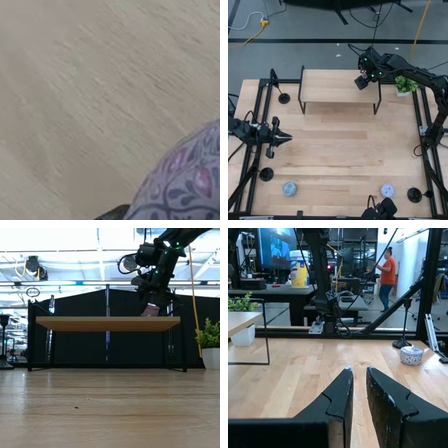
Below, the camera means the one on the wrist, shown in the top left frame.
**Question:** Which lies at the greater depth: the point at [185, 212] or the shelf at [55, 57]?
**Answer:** the shelf at [55, 57]

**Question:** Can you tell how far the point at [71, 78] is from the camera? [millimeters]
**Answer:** 152 millimeters

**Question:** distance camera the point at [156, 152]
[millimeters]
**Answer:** 139 millimeters

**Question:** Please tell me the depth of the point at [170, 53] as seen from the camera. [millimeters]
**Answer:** 143 millimeters

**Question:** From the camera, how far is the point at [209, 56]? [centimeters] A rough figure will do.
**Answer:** 14 centimeters

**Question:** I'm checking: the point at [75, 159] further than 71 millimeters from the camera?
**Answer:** yep

